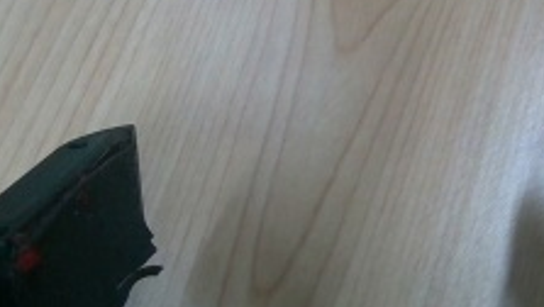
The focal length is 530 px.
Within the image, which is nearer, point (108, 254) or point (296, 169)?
point (108, 254)

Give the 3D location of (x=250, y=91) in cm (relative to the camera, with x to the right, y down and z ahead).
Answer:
(-0.5, -1.5, 12.6)

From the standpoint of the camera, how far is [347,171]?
0.115 meters

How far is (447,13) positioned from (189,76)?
0.211ft

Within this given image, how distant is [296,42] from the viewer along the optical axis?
0.128 metres

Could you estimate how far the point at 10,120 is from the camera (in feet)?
0.445

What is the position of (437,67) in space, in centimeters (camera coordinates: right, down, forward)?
(3.8, -2.0, 11.9)

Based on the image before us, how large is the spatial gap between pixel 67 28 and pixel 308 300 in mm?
94

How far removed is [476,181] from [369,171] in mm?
23

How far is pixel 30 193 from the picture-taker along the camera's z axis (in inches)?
2.65

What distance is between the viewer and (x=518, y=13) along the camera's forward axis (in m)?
0.120

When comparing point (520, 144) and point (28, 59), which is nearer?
point (520, 144)

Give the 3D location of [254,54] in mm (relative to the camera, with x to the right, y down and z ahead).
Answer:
(-4, -24, 129)

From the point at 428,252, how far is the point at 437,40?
0.050 meters

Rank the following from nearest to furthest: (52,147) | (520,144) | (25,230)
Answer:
1. (25,230)
2. (520,144)
3. (52,147)

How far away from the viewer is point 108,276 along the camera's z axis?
0.076 meters

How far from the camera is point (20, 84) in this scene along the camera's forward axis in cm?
13.9

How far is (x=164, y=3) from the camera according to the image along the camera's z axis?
13.9cm

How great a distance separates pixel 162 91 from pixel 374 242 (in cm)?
6.2

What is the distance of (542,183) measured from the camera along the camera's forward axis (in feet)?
0.350

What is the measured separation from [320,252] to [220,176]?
28 mm

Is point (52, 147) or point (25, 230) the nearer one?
point (25, 230)

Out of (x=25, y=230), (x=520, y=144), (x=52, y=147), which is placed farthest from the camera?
(x=52, y=147)
